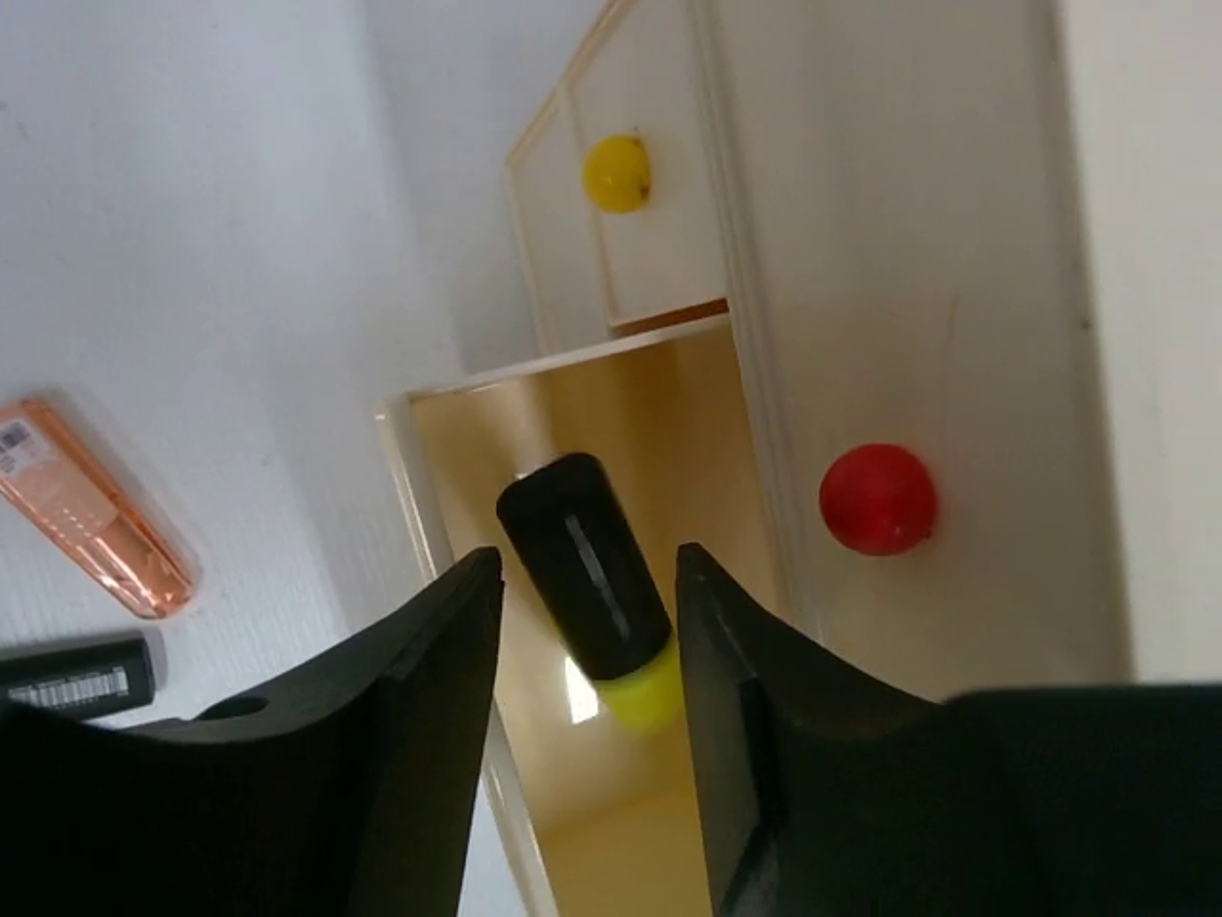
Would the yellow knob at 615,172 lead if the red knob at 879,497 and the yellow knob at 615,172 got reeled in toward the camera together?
no
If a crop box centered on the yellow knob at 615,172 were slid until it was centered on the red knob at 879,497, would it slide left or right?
right
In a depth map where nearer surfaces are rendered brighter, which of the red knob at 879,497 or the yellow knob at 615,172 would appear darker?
the yellow knob
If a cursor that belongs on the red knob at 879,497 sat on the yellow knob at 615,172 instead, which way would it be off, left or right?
left
